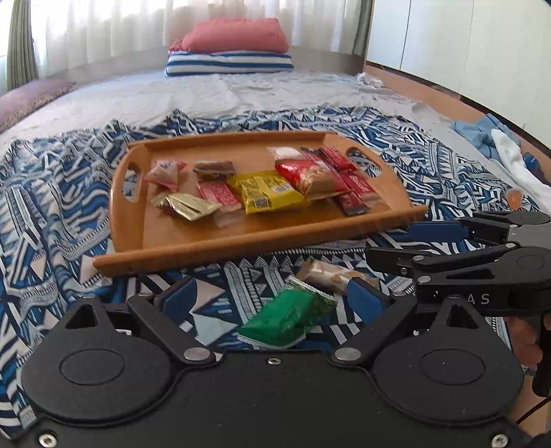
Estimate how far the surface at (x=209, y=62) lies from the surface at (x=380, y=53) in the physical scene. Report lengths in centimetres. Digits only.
102.5

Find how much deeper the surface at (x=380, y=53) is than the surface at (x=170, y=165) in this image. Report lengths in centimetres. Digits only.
95.6

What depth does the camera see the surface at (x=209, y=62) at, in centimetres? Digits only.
103.4

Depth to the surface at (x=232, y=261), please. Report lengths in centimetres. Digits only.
22.3

